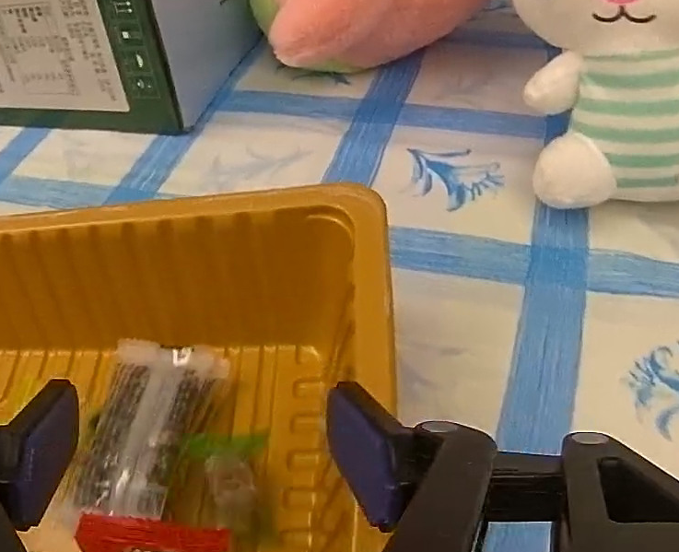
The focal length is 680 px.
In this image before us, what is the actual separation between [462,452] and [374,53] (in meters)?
0.36

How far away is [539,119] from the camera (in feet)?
1.29

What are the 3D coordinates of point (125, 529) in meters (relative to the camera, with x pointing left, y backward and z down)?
(0.066, -0.206, 0.083)

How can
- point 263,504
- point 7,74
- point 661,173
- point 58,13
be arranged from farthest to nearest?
1. point 7,74
2. point 58,13
3. point 661,173
4. point 263,504

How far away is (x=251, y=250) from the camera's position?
26.6 centimetres

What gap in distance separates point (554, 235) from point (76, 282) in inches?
8.78

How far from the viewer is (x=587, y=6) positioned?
281 mm

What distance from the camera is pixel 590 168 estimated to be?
30.9 cm

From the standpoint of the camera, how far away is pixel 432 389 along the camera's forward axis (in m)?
0.28

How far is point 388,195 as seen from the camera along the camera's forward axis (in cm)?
36.1

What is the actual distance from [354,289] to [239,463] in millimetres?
77

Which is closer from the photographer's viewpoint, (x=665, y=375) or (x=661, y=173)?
(x=665, y=375)

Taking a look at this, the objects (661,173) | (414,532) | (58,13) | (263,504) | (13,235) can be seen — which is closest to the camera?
(414,532)

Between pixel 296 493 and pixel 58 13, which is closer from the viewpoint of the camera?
pixel 296 493

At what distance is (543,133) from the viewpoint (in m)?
0.38

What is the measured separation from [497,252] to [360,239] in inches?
4.23

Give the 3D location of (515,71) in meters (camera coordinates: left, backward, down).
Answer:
(-0.121, -0.436, -0.132)

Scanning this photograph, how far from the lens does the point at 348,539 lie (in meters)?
0.18

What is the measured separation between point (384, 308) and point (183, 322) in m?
0.11

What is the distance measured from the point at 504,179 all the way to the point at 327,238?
0.14 m

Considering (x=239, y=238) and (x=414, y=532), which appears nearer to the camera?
(x=414, y=532)

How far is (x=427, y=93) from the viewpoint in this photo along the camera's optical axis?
16.77 inches

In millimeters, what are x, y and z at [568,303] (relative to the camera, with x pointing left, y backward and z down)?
(-103, -297, 13)
